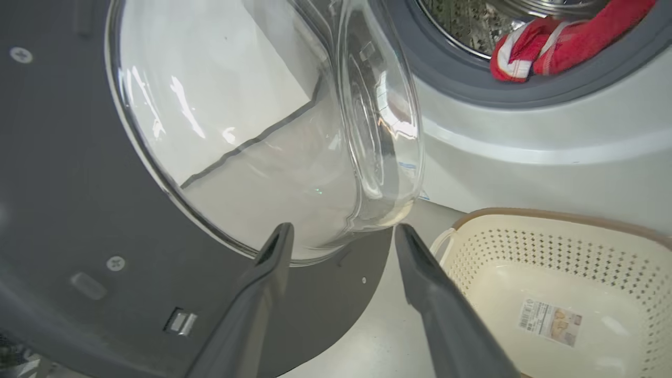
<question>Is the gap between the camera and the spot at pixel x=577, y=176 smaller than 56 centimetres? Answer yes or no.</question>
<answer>yes</answer>
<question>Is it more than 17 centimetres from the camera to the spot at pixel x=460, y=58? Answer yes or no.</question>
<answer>yes</answer>
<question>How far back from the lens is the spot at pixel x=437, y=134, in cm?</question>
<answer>Close to 45.6 centimetres.</answer>
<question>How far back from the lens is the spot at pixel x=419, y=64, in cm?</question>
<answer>The spot at pixel x=419, y=64 sits about 37.3 centimetres away.</answer>
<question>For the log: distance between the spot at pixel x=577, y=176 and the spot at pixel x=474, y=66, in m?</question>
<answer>Approximately 0.207 metres.</answer>
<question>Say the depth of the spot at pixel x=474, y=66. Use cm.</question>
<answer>Somewhere near 37.3 centimetres.</answer>
